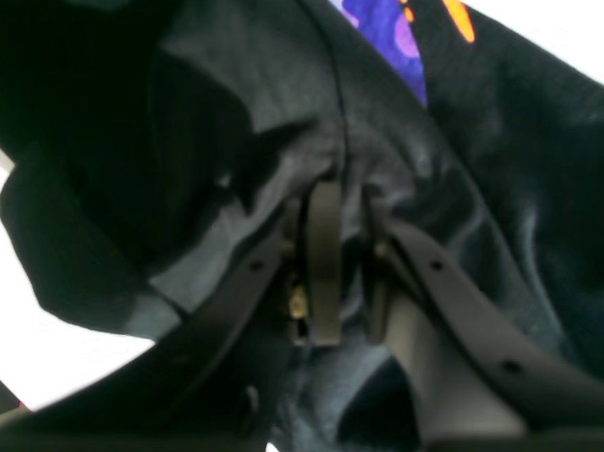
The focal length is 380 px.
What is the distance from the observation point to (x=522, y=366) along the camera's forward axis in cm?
5.3

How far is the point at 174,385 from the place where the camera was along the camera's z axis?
0.054m

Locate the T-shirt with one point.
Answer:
[594,209]

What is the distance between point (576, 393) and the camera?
0.048 m

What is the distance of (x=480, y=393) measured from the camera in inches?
2.06

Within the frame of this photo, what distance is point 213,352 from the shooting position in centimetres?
6.1

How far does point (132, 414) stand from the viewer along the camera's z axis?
0.050 metres

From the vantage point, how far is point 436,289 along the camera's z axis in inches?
2.80

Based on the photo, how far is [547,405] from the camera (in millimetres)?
46
